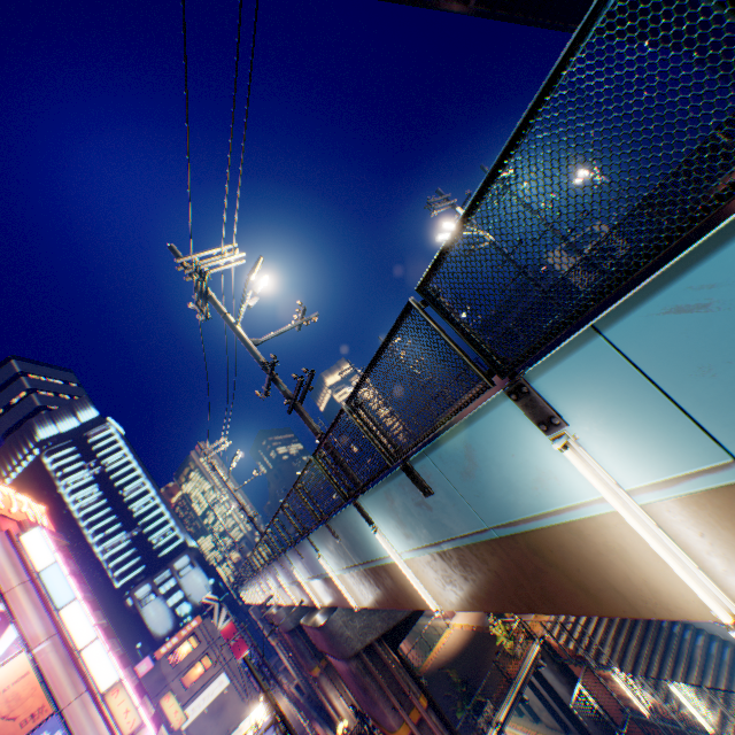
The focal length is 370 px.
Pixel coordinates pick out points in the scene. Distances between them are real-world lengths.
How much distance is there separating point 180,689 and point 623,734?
50354 mm

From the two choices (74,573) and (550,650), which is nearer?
(550,650)

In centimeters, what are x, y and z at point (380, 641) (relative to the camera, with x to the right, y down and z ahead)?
(48, 1004, 1347)

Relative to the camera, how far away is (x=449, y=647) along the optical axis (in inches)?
955

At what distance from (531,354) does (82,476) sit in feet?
320

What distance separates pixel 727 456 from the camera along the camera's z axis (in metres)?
2.45

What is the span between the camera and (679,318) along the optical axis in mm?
2299

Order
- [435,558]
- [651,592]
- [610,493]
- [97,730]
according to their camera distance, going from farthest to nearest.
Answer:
[97,730] > [435,558] > [651,592] > [610,493]

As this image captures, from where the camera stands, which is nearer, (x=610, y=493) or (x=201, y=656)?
(x=610, y=493)

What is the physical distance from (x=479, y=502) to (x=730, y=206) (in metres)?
14.4

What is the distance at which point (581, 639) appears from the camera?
18328 millimetres

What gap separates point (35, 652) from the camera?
84.0 ft

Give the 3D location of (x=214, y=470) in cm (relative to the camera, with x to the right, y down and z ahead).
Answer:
(-956, 641, 2292)

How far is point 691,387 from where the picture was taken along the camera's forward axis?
2.42 metres

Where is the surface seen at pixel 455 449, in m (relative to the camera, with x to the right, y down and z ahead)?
(1.06, 0.99, 4.43)

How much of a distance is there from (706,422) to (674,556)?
1345mm

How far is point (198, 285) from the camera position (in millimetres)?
9602

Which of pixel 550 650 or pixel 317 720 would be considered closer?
pixel 550 650

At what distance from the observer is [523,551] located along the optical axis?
175 inches

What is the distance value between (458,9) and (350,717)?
1516 inches

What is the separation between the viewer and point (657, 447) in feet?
9.00

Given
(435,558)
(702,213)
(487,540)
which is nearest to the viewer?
(702,213)

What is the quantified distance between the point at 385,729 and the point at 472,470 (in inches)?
575
